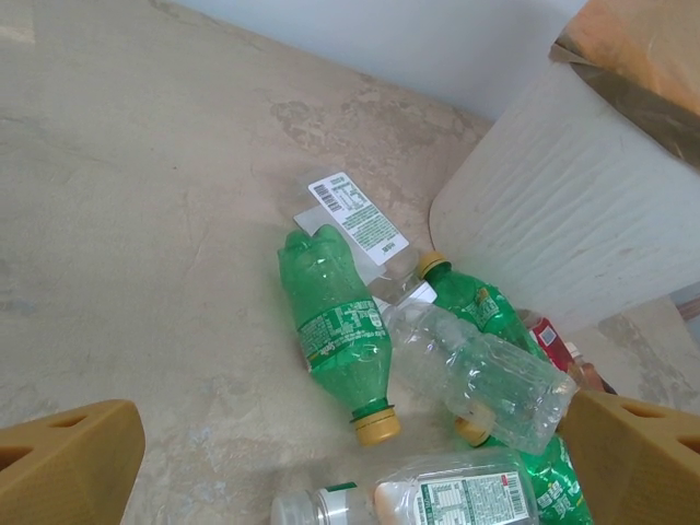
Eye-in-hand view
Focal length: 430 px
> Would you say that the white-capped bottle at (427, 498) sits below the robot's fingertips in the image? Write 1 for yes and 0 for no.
1.
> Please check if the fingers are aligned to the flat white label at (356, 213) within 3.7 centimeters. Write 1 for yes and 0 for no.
0
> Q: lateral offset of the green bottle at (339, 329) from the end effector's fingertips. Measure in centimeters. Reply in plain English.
About 0.6 centimeters to the left, I think.
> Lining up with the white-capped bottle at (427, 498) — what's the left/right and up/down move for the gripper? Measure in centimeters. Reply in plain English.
4.6 centimeters to the right and 16.0 centimeters down to line up with the white-capped bottle at (427, 498).
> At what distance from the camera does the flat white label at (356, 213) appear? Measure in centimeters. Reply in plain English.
Depth: 37.7 centimeters.
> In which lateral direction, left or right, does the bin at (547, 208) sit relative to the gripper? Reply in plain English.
The bin at (547, 208)? right.
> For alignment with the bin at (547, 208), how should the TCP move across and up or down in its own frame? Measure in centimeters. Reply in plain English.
Aligning the claw with the bin at (547, 208) in the gripper's frame takes 16.2 centimeters to the right and 4.3 centimeters down.
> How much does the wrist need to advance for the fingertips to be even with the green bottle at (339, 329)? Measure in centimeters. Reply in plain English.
The green bottle at (339, 329): 16.6 centimeters.
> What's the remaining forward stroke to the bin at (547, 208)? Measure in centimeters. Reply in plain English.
26.2 centimeters more.
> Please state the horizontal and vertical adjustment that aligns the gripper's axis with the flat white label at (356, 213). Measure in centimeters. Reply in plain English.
To center the flat white label at (356, 213) on the tool axis, the gripper moves 0.6 centimeters to the right and 5.7 centimeters down.
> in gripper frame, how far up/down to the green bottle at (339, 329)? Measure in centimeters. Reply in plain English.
The up/down offset of the green bottle at (339, 329) from the tool axis, in the gripper's own frame, is 9.5 centimeters down.
